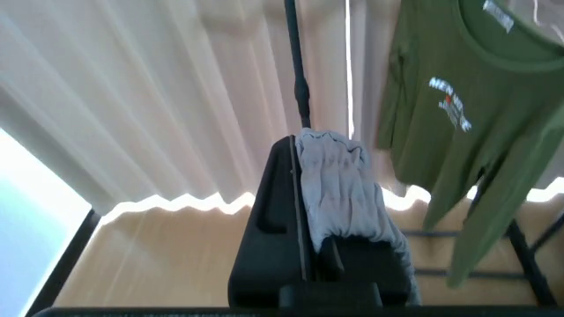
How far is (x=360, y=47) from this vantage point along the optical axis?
0.772 meters

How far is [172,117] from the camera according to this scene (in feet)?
3.410

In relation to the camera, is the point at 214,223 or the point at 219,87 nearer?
the point at 219,87

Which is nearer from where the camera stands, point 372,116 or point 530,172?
point 530,172

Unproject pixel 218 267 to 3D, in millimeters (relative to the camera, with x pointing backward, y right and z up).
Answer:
(-1228, -260, -473)

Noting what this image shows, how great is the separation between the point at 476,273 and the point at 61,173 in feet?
5.927

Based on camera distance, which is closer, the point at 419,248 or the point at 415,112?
the point at 415,112

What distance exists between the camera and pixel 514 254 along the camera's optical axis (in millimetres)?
1023

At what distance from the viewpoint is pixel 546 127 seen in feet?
1.422

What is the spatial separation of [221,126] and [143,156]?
415 mm

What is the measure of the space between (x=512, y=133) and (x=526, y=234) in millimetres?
847

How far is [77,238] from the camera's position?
4.690 ft

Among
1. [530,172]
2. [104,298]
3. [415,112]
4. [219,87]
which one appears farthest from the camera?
[104,298]

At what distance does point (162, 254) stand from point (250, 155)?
2.127ft

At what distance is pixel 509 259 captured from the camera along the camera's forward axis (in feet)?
3.334

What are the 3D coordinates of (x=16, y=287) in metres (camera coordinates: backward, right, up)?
(-1.211, -1.119, -0.557)

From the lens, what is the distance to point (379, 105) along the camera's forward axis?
0.903m

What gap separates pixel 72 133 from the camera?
45.45 inches

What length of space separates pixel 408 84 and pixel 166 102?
0.763 m

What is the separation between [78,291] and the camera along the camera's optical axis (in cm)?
128.7

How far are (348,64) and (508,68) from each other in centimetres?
42.7

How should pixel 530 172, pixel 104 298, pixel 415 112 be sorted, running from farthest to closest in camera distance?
1. pixel 104 298
2. pixel 415 112
3. pixel 530 172

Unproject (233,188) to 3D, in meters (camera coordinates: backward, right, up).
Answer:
(-1.360, -0.216, -0.147)
